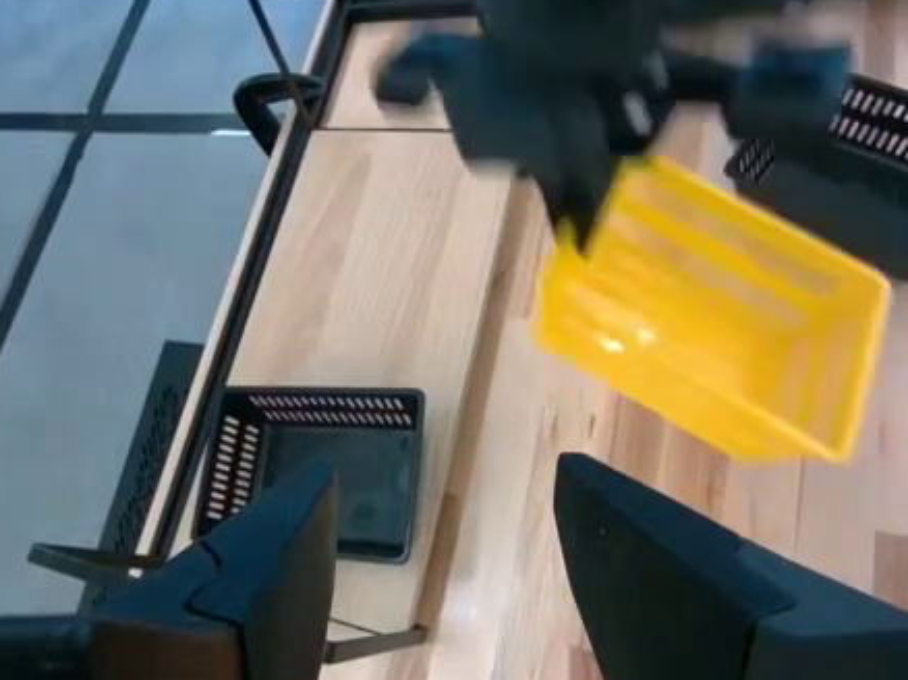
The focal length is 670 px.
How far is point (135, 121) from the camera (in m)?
2.075
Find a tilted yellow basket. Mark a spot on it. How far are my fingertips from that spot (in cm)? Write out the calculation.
Where the fingertips would meet: pixel (445, 487), depth ≈ 11.0 cm
Tilted yellow basket: pixel (724, 332), depth ≈ 37.3 cm
Ahead = object depth − fingertip depth = 37.3 − 11.0 = 26.3 cm
Right of the fingertips ≈ 18.0 cm
Down from the fingertips ≈ -4.0 cm
Total distance = √(ahead² + right² + down²) = √(26.3² + 18.0² + (-4.0)²) = 32.1 cm
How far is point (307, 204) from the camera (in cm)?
60.3
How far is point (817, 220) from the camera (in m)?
0.475
